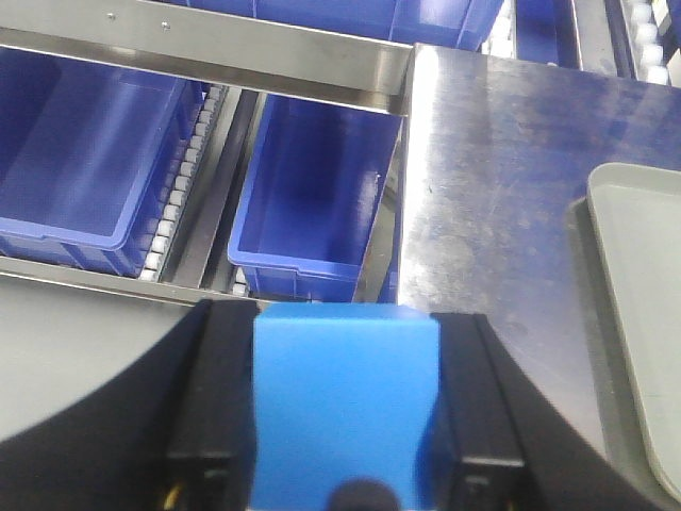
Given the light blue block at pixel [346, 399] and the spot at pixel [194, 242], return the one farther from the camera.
Farther: the spot at pixel [194, 242]
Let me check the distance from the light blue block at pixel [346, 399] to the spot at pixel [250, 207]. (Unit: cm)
Around 78.9 cm, point to point.
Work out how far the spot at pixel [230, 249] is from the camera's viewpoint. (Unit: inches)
Depth: 31.6 in.
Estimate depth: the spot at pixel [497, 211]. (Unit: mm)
I'd estimate 385 mm.
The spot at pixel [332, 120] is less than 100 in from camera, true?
Yes.
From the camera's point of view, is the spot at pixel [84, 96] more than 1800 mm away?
No.
